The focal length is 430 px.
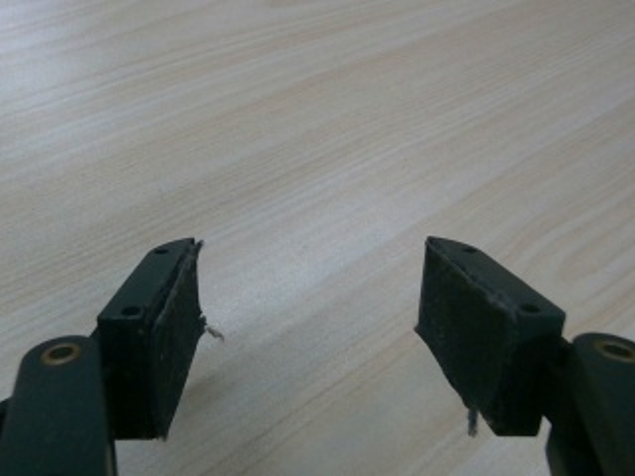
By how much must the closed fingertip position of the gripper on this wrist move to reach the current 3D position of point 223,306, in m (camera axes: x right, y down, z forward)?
(-0.028, 0.013, 0.015)

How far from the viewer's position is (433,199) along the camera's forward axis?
167 millimetres

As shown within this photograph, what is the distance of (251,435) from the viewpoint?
0.371ft

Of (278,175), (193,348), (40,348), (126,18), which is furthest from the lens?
(126,18)

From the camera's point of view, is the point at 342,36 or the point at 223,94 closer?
the point at 223,94

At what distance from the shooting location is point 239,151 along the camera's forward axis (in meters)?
0.160

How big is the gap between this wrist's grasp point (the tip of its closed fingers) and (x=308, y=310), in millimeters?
25

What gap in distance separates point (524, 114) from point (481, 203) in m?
0.063

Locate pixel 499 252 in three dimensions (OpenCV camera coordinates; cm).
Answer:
(6.5, 0.5, 16.1)

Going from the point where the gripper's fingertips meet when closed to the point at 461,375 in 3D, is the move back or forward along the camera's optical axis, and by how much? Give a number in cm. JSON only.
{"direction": "back", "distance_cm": 2.8}

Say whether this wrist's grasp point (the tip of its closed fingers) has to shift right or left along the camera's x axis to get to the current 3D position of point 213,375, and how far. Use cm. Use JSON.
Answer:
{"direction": "left", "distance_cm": 2.8}

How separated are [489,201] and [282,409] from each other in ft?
0.365

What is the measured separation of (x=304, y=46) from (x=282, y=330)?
135 millimetres

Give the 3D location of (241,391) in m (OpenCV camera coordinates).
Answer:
(-0.021, 0.043, 0.118)

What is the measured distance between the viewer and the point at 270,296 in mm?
134

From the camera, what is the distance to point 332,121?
17.8 cm

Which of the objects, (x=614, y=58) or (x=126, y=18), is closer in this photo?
(x=126, y=18)

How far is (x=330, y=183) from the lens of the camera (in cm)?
16.1

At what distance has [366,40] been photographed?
0.210 meters

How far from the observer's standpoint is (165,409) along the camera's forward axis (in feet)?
0.233

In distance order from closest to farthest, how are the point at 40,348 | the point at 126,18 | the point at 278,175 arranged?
the point at 40,348 < the point at 278,175 < the point at 126,18

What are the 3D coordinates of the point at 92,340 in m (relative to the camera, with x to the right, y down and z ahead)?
(-0.036, 0.016, 0.065)

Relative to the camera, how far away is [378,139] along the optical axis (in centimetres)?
17.8

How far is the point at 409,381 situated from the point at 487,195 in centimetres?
8.3

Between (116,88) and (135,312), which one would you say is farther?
(116,88)

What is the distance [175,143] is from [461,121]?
0.121 meters

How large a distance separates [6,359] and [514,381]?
0.399 feet
